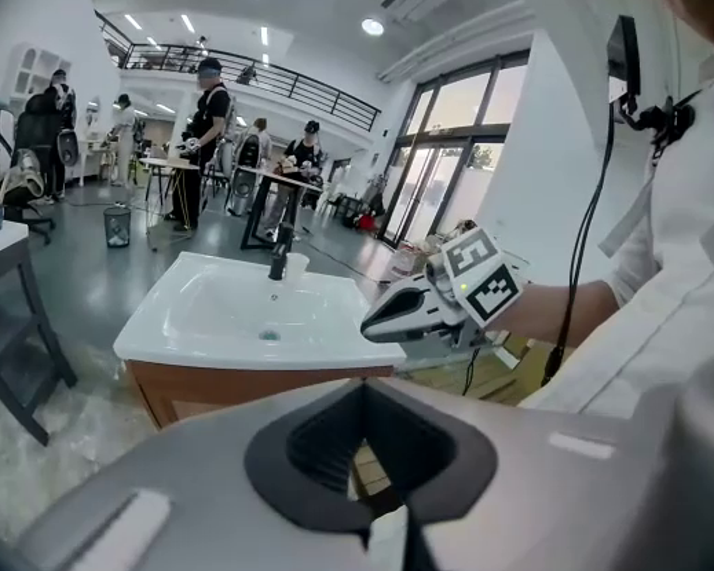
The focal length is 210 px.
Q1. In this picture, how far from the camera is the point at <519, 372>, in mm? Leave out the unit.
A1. 1673

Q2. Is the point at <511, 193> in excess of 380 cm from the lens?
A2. no

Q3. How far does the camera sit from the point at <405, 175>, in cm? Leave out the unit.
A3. 431.4

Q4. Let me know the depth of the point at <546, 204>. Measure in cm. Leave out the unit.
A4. 163.4

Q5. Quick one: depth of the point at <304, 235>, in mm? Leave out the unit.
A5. 3047

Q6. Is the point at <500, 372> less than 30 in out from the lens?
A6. no

